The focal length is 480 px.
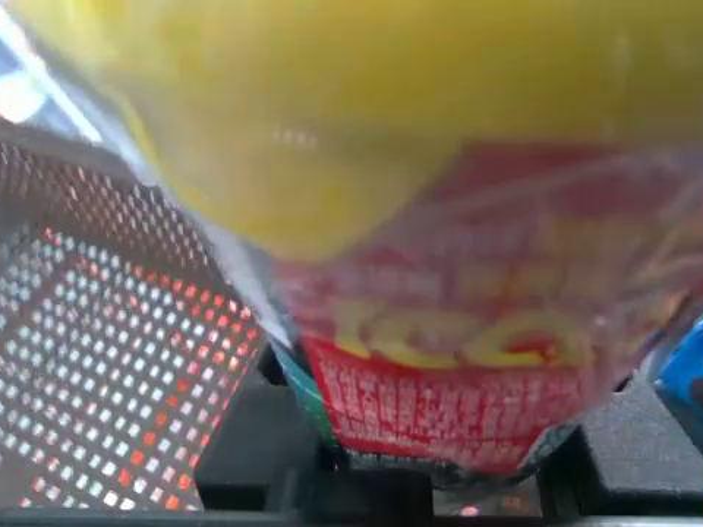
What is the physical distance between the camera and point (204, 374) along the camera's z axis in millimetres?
284

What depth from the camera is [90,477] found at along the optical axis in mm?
267

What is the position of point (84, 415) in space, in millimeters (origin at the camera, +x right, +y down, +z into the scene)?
(-153, 87, 285)

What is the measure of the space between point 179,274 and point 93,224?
0.07m

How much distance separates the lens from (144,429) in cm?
27.5

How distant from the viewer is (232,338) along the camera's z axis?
0.959 feet

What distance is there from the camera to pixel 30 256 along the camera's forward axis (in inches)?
13.59

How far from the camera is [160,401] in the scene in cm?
28.1

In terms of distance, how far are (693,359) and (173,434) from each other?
1.442 feet

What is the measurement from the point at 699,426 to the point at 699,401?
29 mm

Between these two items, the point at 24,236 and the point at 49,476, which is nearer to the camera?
the point at 49,476

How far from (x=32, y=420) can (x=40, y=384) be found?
21mm

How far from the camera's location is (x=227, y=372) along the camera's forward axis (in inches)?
11.10

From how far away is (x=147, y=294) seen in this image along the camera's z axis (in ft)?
1.04

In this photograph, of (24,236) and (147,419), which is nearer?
(147,419)

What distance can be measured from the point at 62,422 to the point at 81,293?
8.3cm

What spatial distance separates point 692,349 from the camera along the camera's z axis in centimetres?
42.0

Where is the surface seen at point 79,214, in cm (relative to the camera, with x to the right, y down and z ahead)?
(-17.6, -3.2, 32.5)

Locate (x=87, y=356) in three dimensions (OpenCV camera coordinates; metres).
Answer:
(-0.160, 0.057, 0.303)

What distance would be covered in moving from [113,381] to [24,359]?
6.4 centimetres
